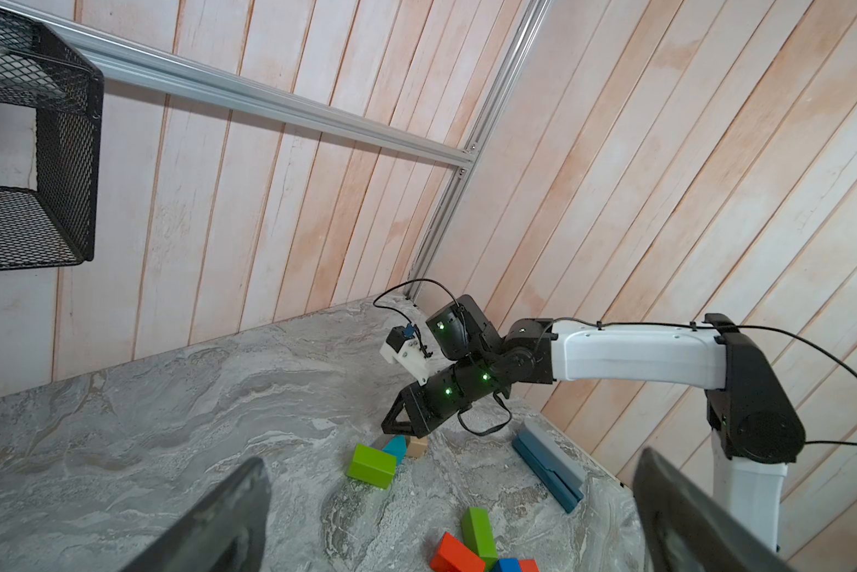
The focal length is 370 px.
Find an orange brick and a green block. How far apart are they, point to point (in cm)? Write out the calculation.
Orange brick: at (455, 560), depth ≈ 44.1 cm
Green block: at (374, 463), depth ≈ 49.8 cm
Offset across the image ≈ 13.4 cm
Depth offset = 49.8 - 44.1 = 5.7 cm
Distance = √(offset across the image² + depth offset²) = √(13.4² + 5.7²) = 14.6 cm
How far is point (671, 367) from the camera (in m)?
0.421
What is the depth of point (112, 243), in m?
0.412
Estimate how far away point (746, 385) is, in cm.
38.9
